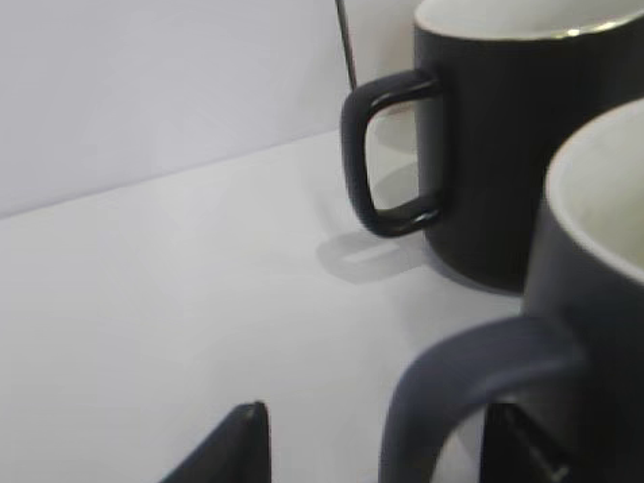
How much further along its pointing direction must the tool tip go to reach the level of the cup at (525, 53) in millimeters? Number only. 92
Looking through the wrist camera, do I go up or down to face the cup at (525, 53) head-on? up
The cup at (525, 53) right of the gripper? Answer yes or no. Yes
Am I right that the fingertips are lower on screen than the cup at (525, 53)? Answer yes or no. Yes
